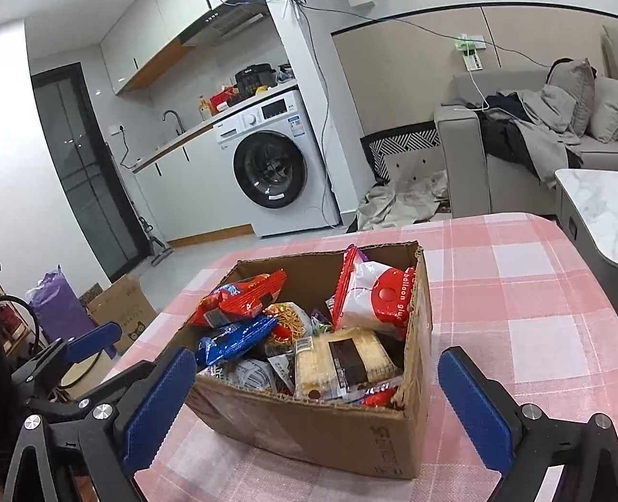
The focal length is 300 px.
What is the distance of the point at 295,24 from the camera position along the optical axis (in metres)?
1.258

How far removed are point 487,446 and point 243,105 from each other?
1912 mm

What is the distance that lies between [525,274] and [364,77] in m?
1.961

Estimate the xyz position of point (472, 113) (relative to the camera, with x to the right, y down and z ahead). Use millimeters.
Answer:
(695, -602, 1033)

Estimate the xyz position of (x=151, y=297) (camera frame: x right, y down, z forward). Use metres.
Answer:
(-1.153, 0.328, 1.927)

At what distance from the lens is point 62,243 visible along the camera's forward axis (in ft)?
4.200

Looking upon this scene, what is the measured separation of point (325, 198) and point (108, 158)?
2.110 meters

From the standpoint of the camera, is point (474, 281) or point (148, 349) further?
point (148, 349)

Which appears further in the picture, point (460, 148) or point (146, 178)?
point (146, 178)

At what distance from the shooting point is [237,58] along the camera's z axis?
2.026m

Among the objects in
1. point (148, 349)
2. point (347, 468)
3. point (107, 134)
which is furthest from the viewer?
point (107, 134)

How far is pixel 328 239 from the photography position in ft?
1.810

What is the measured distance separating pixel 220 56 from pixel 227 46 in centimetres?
11.2

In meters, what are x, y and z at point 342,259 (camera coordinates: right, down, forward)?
(0.030, 0.007, 0.267)

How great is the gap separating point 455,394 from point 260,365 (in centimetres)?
16.2

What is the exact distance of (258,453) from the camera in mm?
207

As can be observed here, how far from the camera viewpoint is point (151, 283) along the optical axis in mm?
2193

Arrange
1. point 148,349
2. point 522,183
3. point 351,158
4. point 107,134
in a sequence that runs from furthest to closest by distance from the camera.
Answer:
point 107,134 > point 351,158 > point 522,183 > point 148,349

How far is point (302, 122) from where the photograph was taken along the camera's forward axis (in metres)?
1.542

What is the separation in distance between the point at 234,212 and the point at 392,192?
1.180m

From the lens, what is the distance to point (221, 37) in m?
1.914

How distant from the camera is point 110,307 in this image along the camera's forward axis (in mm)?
1277

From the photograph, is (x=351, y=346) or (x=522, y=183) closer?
(x=351, y=346)
